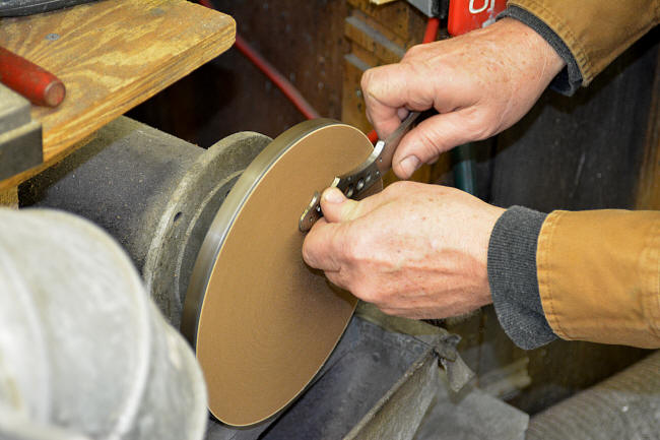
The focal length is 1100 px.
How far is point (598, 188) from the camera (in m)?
1.194
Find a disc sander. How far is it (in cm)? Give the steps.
Position in the image: (270, 278)
Endpoints: (234, 425), (307, 123)
Apparent size = √((307 - 234)² + (425 - 123)²) = 311 px
Actual size ≈ 21.4 cm
Depth = focal length · actual size / apparent size = 1100 · 21.4 / 311 = 75.7 cm
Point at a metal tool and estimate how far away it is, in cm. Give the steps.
Position in the image: (359, 174)
Endpoints: (300, 229), (418, 115)
Apparent size = √((418 - 300)² + (229 - 115)²) = 164 px
Actual size ≈ 12.2 cm
Depth = focal length · actual size / apparent size = 1100 · 12.2 / 164 = 81.8 cm
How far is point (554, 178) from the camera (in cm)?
115.6
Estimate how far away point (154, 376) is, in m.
0.511
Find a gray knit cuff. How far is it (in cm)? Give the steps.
Position in the image: (518, 277)
Endpoints: (511, 207), (525, 349)
Apparent size = √((525 - 511)² + (349 - 207)²) = 143 px
Actual size ≈ 9.5 cm
Depth = focal length · actual size / apparent size = 1100 · 9.5 / 143 = 73.1 cm
